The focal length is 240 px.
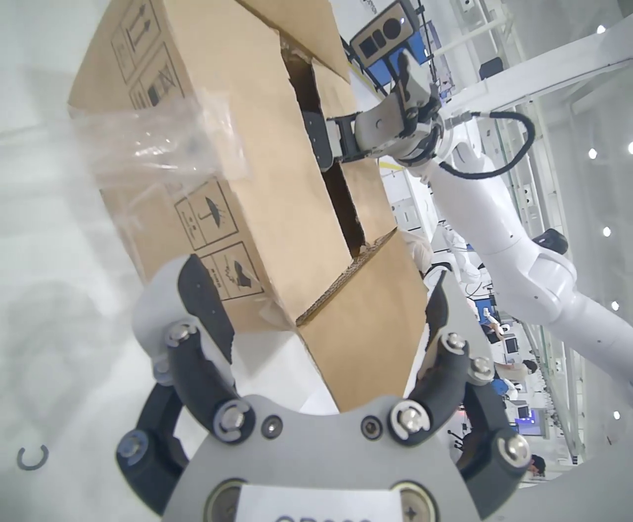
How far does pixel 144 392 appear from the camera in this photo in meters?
0.199

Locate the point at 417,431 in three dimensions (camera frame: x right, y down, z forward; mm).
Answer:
(23, 43, 57)

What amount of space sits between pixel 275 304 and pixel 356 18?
3.874m

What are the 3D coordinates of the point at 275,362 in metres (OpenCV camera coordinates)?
(-0.066, 0.142, 0.326)

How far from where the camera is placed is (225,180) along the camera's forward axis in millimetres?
126

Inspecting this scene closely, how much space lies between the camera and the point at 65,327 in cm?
16.7

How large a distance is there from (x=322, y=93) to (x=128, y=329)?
31.3cm

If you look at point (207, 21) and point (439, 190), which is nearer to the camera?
point (207, 21)

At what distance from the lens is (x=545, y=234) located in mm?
1564

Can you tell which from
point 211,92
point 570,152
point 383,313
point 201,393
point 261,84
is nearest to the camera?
point 201,393

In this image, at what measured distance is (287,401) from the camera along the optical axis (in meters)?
0.327

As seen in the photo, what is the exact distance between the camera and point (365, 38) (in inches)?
9.17

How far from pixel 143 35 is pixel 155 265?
0.152 metres

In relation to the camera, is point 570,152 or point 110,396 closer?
point 110,396

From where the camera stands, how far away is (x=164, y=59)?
0.119 metres

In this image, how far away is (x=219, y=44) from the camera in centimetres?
13.6

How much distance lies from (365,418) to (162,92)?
183mm
